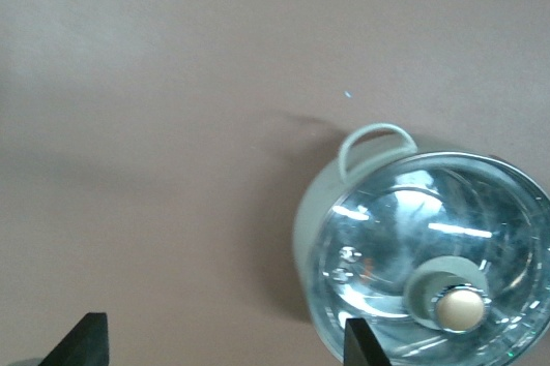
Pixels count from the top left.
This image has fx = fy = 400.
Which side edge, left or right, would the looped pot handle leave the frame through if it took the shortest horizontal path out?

right

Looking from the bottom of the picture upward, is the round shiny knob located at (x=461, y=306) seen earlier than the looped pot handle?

yes

